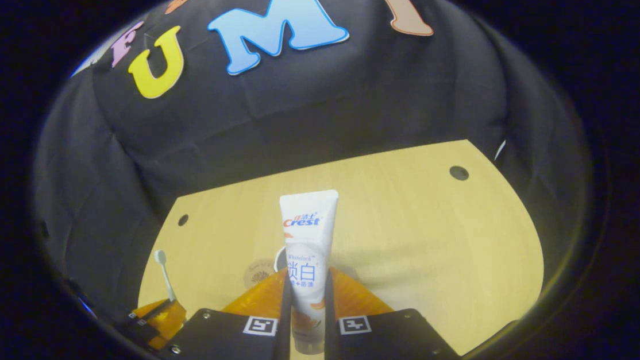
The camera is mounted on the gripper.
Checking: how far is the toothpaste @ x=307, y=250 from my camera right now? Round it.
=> 5 inches
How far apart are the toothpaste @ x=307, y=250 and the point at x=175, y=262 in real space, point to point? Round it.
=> 20 inches
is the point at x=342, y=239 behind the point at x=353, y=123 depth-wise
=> nope
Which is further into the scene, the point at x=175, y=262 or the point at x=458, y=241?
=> the point at x=175, y=262
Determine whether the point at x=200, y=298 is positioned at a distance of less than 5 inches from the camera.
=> nope
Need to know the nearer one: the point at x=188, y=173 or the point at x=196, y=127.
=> the point at x=196, y=127
